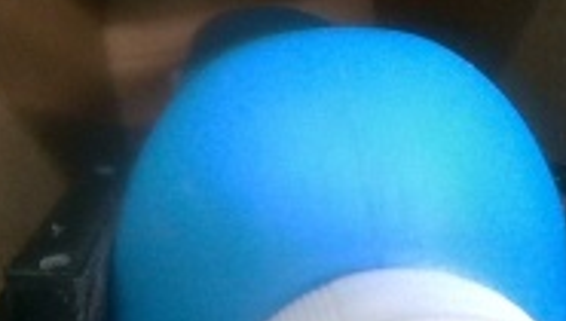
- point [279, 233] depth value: 69 mm
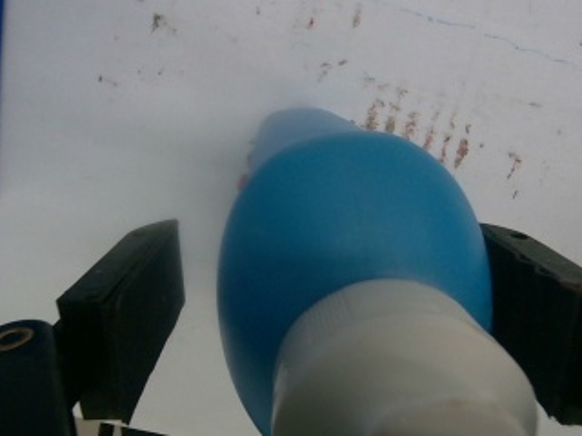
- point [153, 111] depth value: 213 mm
